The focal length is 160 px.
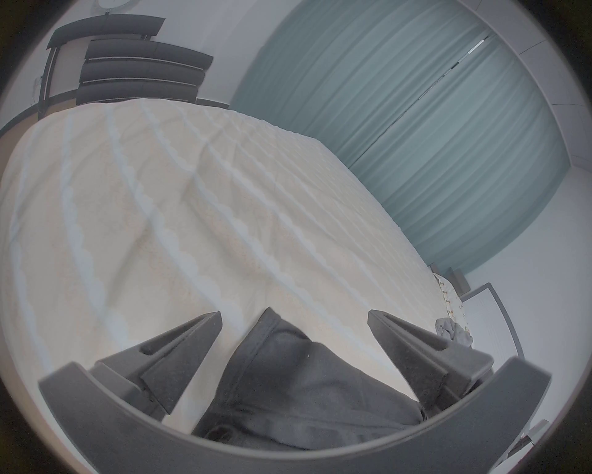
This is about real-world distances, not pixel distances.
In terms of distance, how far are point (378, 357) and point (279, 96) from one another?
1978mm

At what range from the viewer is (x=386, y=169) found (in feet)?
3.80

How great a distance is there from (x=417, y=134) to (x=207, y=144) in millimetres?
1470

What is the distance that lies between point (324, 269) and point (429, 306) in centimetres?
64.4

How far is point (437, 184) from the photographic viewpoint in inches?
39.91

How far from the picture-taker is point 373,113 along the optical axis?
1018 millimetres

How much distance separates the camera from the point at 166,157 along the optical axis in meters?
0.18

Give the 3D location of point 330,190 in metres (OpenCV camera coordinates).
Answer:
(0.113, -0.150, 0.493)

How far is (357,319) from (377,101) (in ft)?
5.07

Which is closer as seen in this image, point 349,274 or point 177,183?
point 177,183

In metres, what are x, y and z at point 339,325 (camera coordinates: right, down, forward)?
(0.060, 0.120, 0.198)

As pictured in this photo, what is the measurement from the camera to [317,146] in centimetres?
88.4

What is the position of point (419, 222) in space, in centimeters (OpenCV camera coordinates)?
(110.7, -13.4, 121.1)

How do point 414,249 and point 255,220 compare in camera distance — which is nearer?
point 255,220

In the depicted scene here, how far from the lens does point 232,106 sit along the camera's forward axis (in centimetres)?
155.7

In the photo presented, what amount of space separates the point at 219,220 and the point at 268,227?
68mm

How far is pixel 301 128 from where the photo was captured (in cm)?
134.3

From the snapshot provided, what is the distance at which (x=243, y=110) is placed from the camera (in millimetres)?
1552

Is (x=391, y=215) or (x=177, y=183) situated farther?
(x=391, y=215)

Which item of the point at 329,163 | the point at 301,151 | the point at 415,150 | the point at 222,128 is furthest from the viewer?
the point at 415,150

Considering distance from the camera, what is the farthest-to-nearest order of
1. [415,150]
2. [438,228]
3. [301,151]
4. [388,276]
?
[438,228], [415,150], [301,151], [388,276]

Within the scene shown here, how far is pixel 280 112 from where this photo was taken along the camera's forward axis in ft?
4.50

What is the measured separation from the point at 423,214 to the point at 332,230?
4.411 feet
